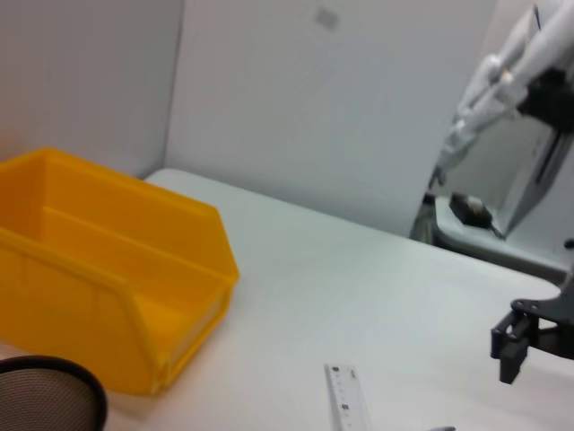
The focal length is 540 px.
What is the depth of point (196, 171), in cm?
85.9
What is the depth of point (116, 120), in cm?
68.0
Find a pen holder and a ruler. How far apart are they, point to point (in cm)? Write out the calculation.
Pen holder: at (45, 395), depth ≈ 32.8 cm
Ruler: at (348, 399), depth ≈ 47.6 cm
Difference across the image ≈ 20.5 cm
Depth difference = 47.6 − 32.8 = 14.8 cm
Total distance = √(difference across the image² + depth difference²) = √(20.5² + 14.8²) = 25.3 cm
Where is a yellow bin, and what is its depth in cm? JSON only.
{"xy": [108, 287], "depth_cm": 37.9}
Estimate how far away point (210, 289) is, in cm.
50.8
